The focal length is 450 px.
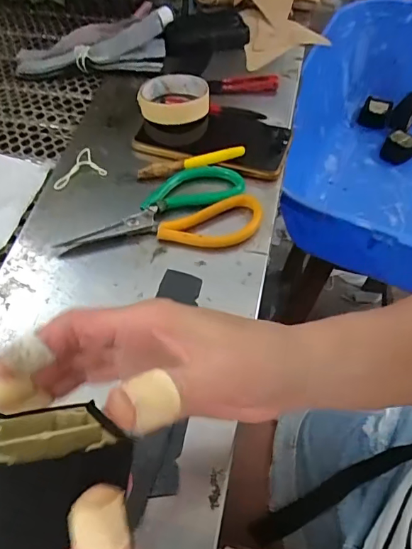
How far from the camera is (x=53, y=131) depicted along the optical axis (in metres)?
0.547

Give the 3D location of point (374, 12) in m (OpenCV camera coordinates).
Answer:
(0.289, -0.448, 0.875)

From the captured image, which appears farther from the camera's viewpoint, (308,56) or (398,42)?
(398,42)

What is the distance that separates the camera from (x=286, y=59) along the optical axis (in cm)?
60.8

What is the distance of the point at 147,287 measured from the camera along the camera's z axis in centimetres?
39.1

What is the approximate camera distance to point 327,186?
2.851 feet

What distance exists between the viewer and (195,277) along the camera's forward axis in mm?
402

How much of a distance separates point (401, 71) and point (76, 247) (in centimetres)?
80.9

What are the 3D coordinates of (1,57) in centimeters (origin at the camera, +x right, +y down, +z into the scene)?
(-28.4, -29.6, 64.5)

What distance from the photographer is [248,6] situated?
2.189ft

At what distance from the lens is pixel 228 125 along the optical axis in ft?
1.831

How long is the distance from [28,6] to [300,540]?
2.582 ft

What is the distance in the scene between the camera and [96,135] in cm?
51.8

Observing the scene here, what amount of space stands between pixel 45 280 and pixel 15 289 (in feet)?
0.090

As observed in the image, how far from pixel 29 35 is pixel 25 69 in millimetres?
113

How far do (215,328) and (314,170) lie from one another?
75.4 cm

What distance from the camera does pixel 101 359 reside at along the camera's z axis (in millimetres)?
221

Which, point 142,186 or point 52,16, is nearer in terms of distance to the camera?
point 142,186

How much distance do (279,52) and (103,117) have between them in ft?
0.788

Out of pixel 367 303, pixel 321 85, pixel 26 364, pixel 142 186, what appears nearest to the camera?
pixel 26 364

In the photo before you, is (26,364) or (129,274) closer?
(26,364)

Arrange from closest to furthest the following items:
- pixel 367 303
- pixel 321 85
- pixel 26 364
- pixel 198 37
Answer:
pixel 26 364
pixel 198 37
pixel 321 85
pixel 367 303

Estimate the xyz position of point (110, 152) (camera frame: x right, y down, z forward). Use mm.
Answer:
(-106, -130, 504)
